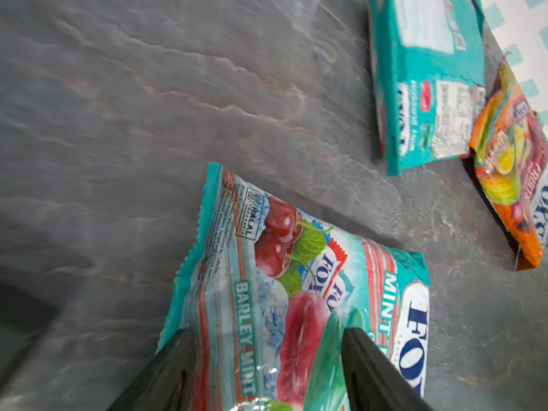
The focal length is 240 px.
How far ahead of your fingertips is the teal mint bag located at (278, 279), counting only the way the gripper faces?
~0.6 inches.
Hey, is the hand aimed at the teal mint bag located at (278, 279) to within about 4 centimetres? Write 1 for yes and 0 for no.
1
